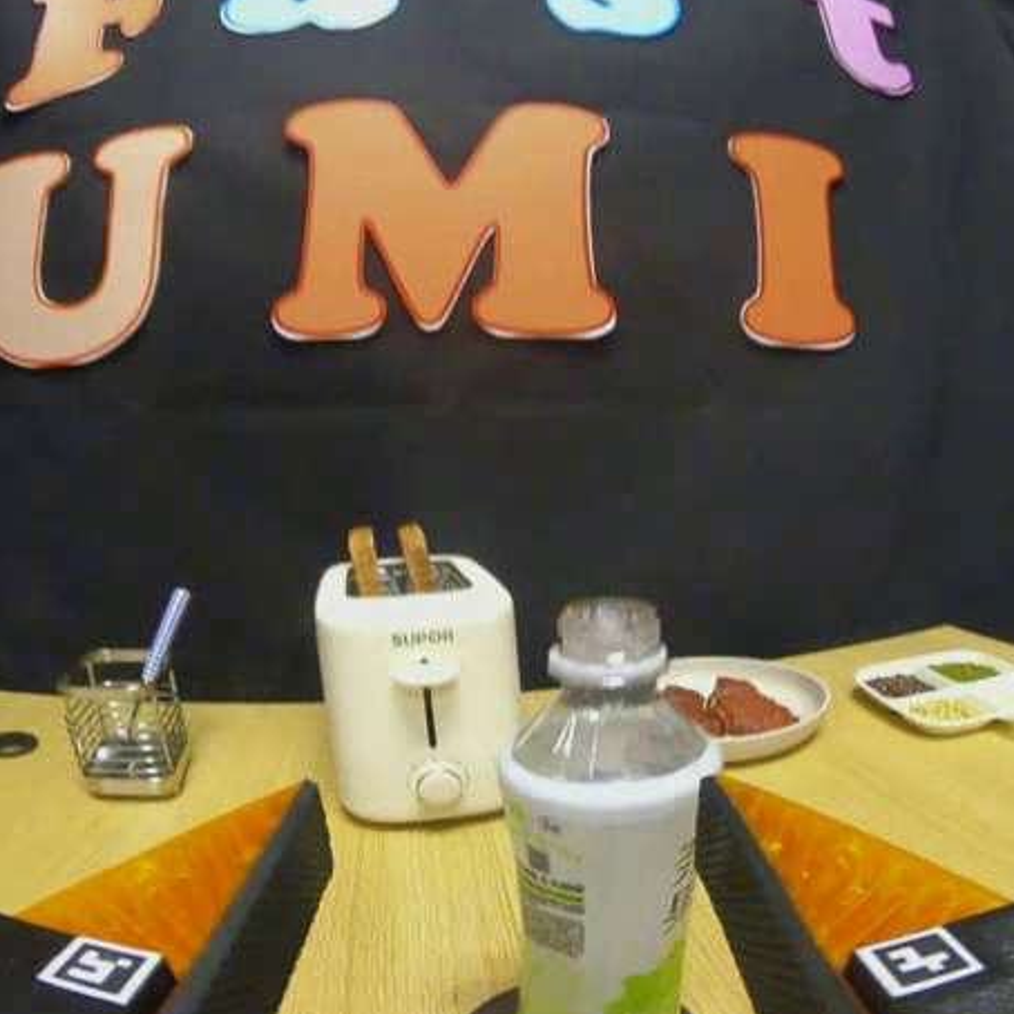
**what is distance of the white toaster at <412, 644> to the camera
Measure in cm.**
37.5 cm

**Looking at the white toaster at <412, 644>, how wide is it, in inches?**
4.2 in

